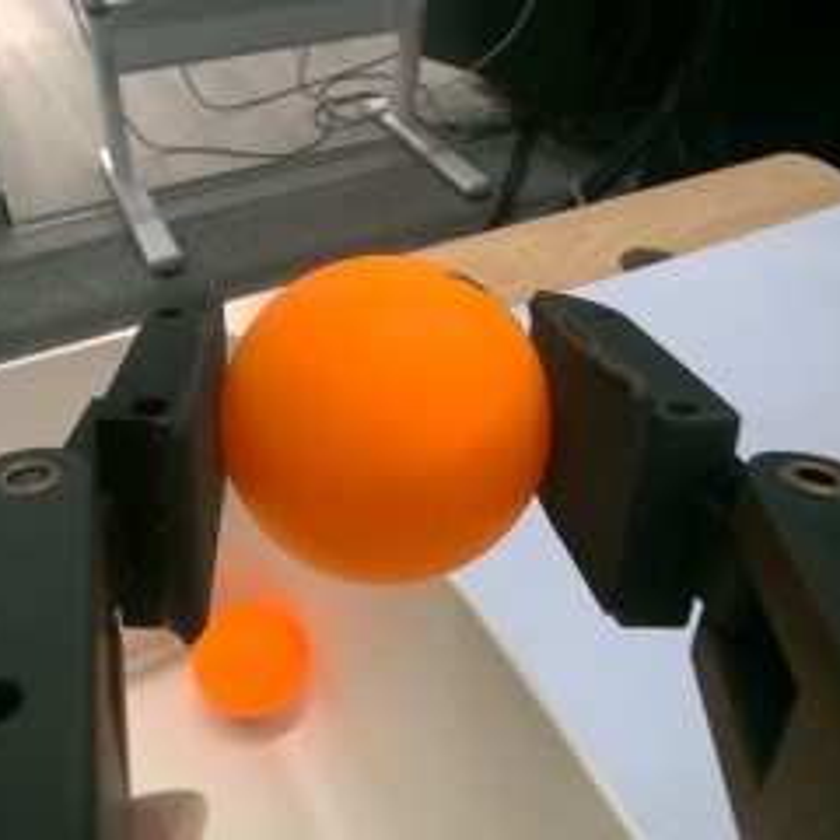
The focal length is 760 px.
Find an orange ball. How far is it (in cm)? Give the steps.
Position in the image: (250, 656)
Edges: (194, 659), (306, 659)
Size in the image = 306 − 194 = 112 px
Physical size ≈ 4.0 cm
Distance = focal length × physical size / size in the image = 760 × 4.0 / 112 = 27.1 cm
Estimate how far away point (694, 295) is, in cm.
48.2
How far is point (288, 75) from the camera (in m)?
2.373
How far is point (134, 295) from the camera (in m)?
1.567
